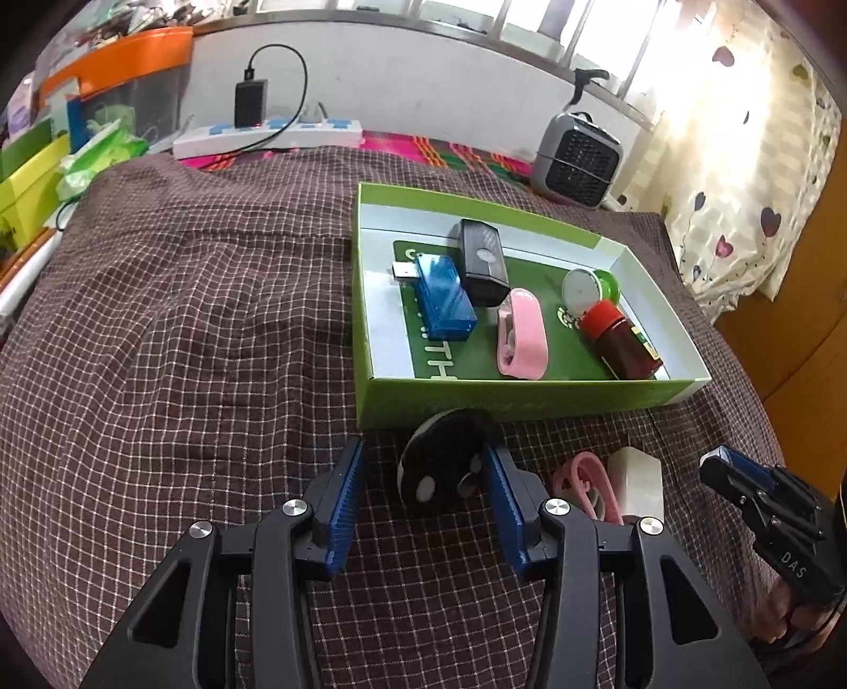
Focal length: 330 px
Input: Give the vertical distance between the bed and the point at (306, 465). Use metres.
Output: 0.000 m
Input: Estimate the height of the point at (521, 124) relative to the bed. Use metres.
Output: 0.057 m
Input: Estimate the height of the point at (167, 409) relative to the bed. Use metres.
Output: 0.000 m
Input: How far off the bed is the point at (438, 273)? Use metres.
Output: 0.021 m
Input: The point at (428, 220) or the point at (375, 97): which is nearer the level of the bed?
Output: The point at (428, 220)
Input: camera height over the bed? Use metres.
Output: 0.123 m
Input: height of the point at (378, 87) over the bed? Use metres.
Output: 0.058 m
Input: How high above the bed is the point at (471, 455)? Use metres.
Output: 0.022 m
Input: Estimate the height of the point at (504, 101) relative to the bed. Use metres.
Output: 0.090 m
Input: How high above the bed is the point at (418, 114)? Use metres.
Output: 0.021 m
